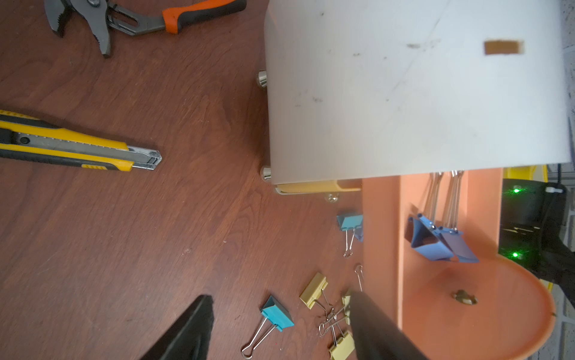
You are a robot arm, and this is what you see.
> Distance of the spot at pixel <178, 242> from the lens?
9.6 inches.
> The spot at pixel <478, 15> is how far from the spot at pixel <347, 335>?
17.5 inches.
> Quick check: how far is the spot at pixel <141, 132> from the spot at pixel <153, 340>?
8.8 inches.
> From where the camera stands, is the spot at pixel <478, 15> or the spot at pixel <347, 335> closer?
The spot at pixel <478, 15>.
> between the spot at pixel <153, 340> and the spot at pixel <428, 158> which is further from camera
The spot at pixel <153, 340>.
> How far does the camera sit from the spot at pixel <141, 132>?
8.9 inches.
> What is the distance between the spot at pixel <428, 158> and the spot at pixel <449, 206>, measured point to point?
5.7 inches.
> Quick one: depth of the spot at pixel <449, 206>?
8.2 inches.
